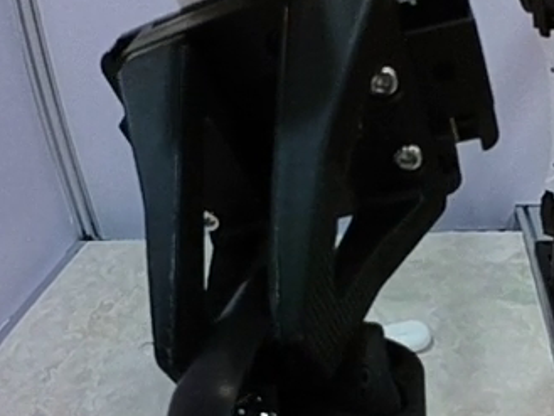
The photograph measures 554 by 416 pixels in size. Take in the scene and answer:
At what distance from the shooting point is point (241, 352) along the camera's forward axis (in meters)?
0.081

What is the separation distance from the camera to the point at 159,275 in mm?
101

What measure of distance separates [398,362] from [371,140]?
2.01 inches

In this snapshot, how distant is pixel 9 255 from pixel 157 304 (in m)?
0.819

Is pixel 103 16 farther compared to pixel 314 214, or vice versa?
pixel 103 16

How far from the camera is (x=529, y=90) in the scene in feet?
2.453

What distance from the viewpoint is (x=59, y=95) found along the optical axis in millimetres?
918

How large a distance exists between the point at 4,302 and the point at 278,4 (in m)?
0.810

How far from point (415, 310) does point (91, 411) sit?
38.7 cm

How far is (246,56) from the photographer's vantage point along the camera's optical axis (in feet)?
0.442

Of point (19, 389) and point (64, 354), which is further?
point (64, 354)

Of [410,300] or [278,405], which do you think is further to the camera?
[410,300]

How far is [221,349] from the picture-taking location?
0.083 meters

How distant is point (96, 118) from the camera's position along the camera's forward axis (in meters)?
0.924

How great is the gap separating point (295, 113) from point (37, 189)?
35.00 inches

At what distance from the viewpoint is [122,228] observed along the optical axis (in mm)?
1017

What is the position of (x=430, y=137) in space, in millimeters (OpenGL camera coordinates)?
(35, 17, -129)

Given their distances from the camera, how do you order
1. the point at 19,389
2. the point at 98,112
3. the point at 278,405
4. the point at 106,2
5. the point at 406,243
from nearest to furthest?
the point at 278,405 < the point at 406,243 < the point at 19,389 < the point at 106,2 < the point at 98,112

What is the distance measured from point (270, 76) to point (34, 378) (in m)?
0.635

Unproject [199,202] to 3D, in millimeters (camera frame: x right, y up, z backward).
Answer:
(-15, 1, -112)

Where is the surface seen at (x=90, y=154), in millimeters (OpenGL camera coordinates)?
(-325, 95, -961)

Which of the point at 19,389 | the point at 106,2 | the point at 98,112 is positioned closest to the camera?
the point at 19,389

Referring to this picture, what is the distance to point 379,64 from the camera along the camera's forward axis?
109 millimetres
